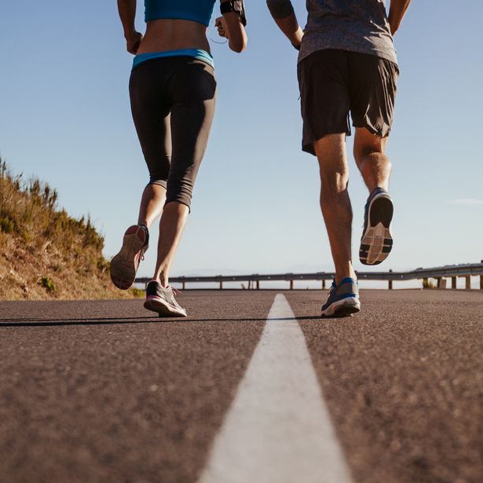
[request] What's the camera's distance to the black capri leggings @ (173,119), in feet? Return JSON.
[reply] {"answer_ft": 11.3}
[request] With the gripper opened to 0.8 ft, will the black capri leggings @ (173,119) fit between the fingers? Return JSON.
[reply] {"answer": false}
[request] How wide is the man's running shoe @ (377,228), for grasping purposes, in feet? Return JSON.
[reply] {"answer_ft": 0.3}
